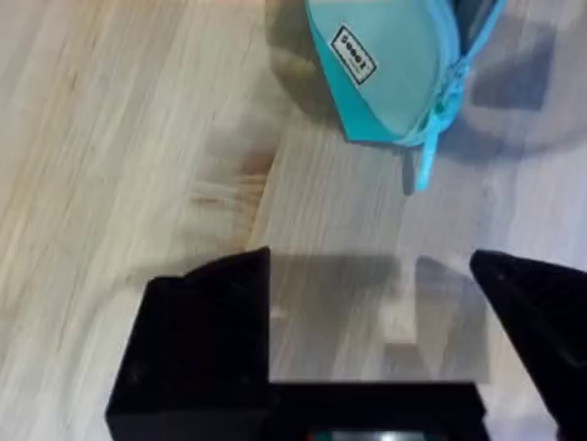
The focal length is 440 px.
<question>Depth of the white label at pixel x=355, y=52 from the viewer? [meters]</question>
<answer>0.264</answer>
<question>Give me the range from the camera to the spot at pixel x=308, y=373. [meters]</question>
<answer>0.273</answer>
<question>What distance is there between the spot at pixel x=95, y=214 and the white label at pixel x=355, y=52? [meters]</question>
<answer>0.190</answer>
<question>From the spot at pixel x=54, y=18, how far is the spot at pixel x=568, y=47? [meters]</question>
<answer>0.356</answer>
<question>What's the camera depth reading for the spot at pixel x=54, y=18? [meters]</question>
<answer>0.304</answer>
